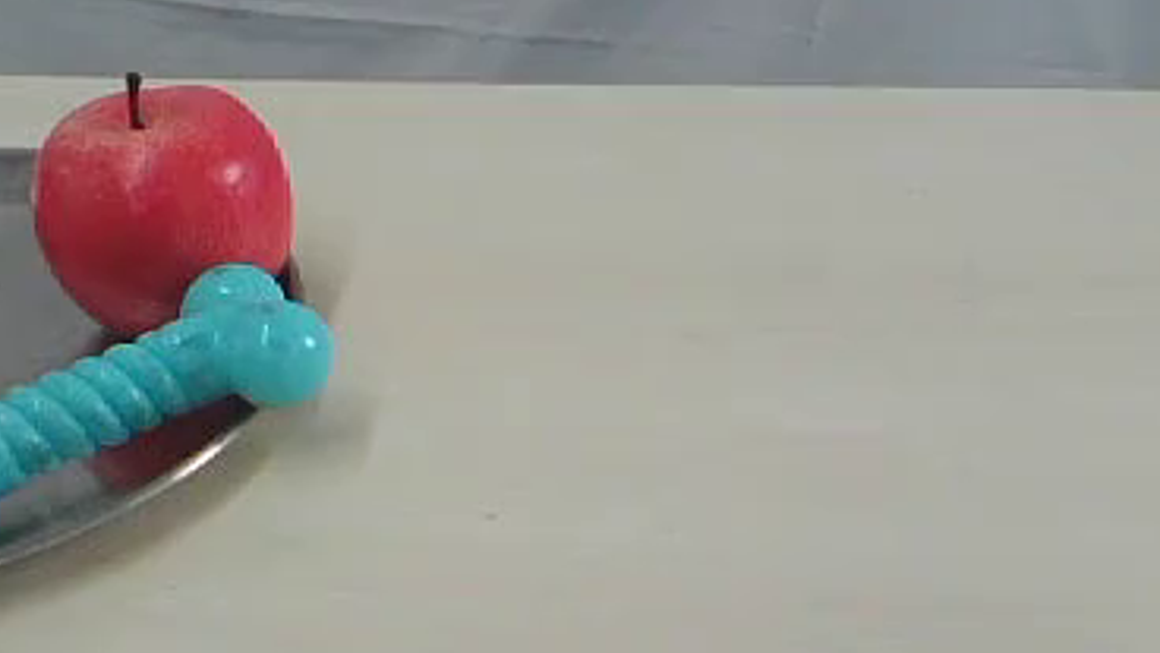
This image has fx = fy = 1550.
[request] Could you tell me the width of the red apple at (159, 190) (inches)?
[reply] Around 3.1 inches.
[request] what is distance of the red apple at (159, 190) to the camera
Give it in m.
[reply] Around 0.468 metres.
